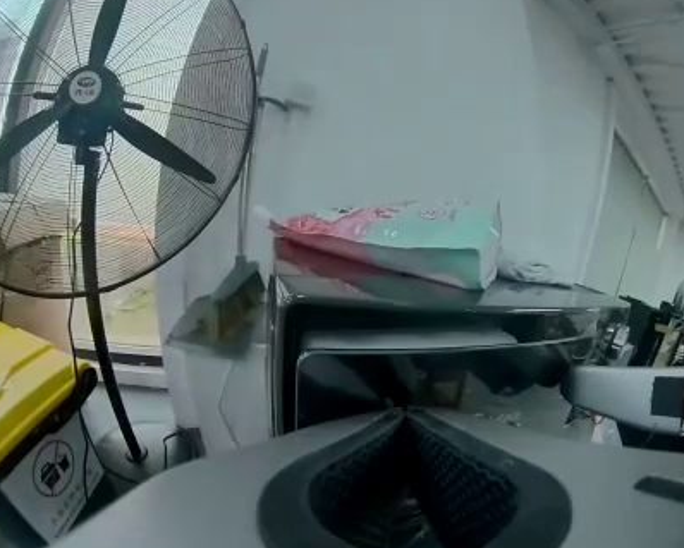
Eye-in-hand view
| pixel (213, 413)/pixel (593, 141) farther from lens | Pixel (593, 141) |
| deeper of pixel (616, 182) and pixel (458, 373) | Pixel (616, 182) |
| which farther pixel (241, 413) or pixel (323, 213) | Pixel (241, 413) |
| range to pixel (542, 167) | 103.8 cm |
